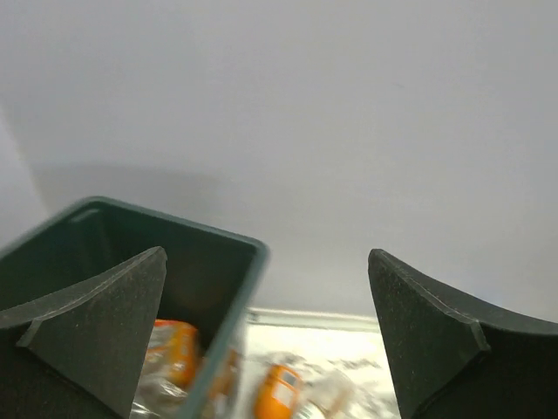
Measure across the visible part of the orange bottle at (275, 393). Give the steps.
True size ≈ 6.5 cm
Endpoints: (260, 389), (297, 400)
Size in pixels = sqrt((297 - 260)^2 + (400 - 389)^2) = 39 px
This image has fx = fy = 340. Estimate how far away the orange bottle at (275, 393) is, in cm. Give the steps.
Depth = focal length * true size / size in pixels = 340 * 6.5 / 39 = 56.7 cm
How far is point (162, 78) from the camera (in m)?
0.46
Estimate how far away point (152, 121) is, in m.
0.50
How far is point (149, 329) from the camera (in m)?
0.13
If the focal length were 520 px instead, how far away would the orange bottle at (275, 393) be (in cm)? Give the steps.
Depth = focal length * true size / size in pixels = 520 * 6.5 / 39 = 86.7 cm
